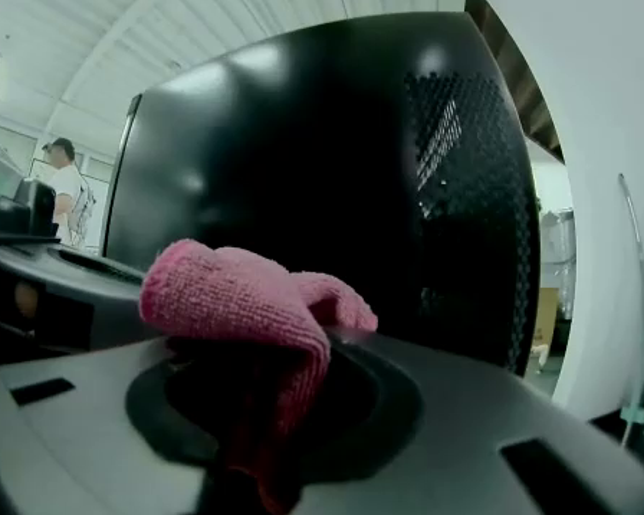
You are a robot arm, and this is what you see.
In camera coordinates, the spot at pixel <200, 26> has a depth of 3.4ft.
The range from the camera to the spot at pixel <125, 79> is 4.5ft.
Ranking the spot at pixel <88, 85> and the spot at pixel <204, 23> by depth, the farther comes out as the spot at pixel <88, 85>.
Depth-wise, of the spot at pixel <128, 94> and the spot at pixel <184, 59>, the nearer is the spot at pixel <184, 59>.
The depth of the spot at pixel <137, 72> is 4.4ft.
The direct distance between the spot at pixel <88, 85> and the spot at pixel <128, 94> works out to 2.0ft.
